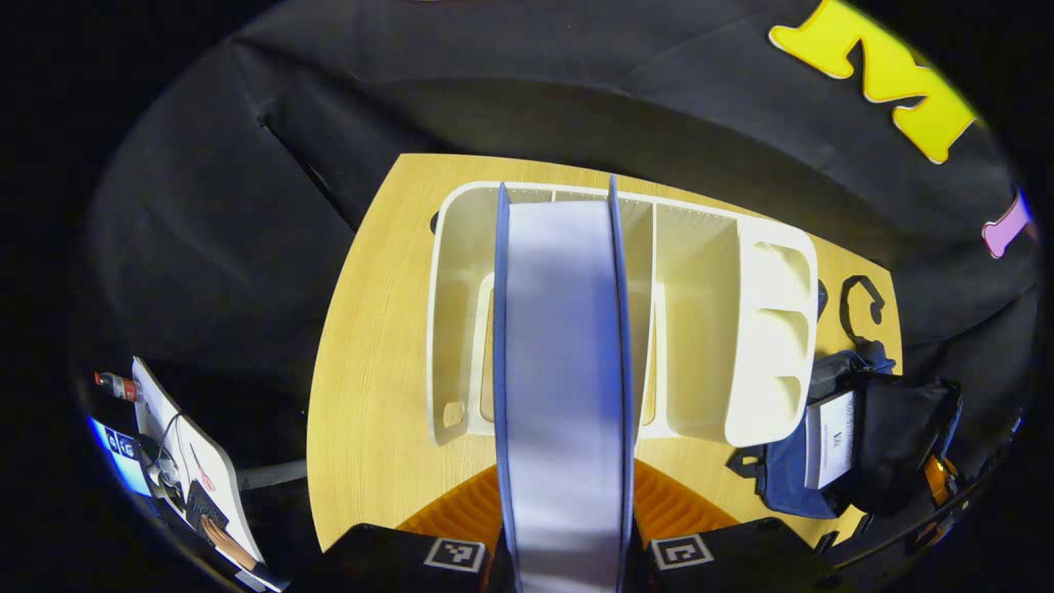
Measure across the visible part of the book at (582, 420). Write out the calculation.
Actual size: about 4.2 cm
Edge pixels: (494, 423), (634, 419)
Size in pixels = sqrt((634 - 494)^2 + (423 - 419)^2) = 140 px
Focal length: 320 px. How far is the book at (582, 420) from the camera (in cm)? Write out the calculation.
Depth = focal length * actual size / size in pixels = 320 * 4.2 / 140 = 9.6 cm
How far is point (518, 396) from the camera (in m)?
0.095
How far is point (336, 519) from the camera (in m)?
0.239
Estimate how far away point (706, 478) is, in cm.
31.8
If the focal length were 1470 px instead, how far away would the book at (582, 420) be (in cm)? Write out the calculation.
Depth = focal length * actual size / size in pixels = 1470 * 4.2 / 140 = 44.1 cm
